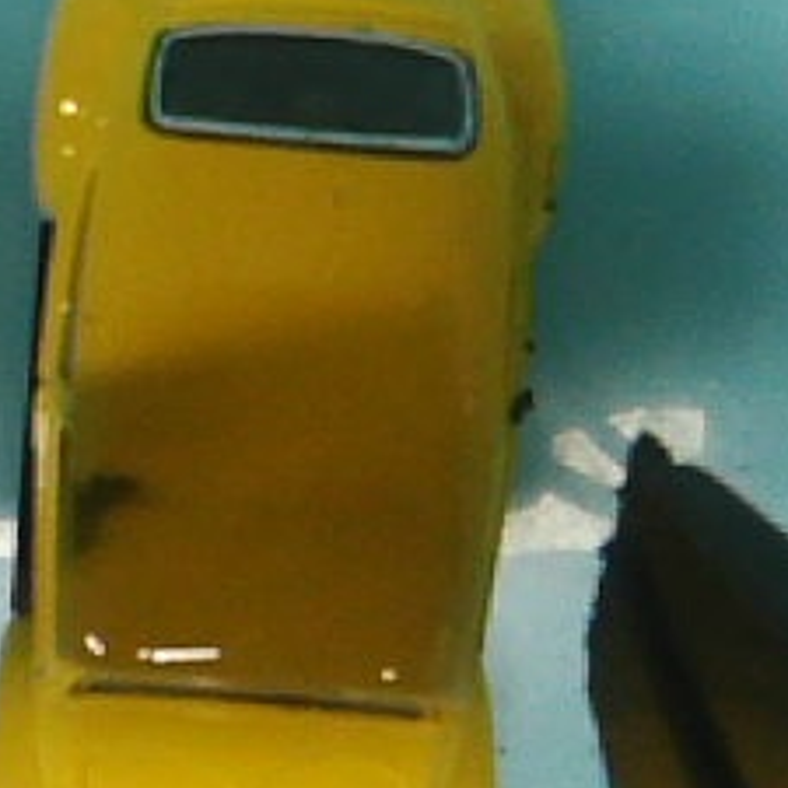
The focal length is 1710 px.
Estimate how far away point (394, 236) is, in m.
0.136
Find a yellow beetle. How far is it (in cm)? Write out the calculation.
Location: (299, 96)
Opposite edges: (34, 399), (513, 438)
Size in pixels = sqrt((513 - 34)**2 + (438 - 399)**2) = 481 px
True size ~ 3.9 cm
Distance from the camera = focal length * true size / size in pixels = 1710 * 3.9 / 481 = 13.9 cm
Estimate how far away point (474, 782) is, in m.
0.146
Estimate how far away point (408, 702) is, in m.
0.136
